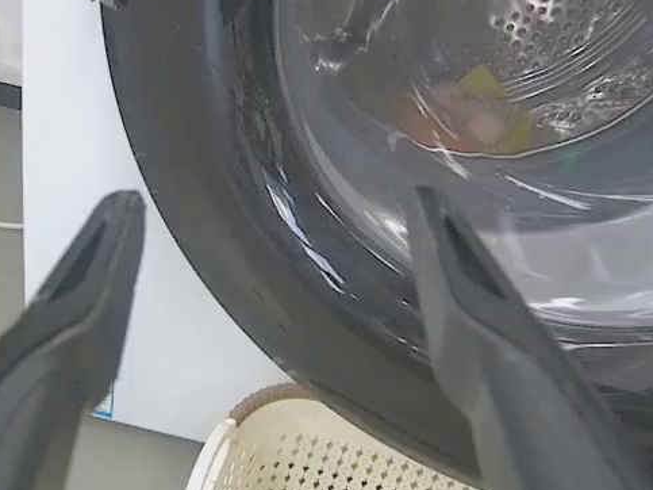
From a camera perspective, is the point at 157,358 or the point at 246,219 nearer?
the point at 246,219

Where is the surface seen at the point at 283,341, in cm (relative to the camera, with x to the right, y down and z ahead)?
(-3.1, 6.6, 46.3)

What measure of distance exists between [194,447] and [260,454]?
116 millimetres

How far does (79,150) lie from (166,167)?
8.0 cm

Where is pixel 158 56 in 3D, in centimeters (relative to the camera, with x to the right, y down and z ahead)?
(-9.8, -10.8, 37.0)

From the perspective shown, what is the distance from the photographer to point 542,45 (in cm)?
41.2

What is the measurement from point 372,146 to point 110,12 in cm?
18.9

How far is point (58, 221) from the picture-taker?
485 millimetres

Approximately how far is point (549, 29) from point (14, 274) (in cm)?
64.8

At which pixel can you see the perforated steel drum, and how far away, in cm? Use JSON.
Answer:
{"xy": [571, 10], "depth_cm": 39.8}

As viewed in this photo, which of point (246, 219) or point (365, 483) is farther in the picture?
point (365, 483)

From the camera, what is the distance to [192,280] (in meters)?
0.510

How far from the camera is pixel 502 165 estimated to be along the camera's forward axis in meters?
0.454

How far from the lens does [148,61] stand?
1.221 feet

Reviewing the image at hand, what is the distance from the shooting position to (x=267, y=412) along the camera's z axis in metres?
0.532

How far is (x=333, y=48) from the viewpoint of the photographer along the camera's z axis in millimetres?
414

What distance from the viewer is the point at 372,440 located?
564 mm
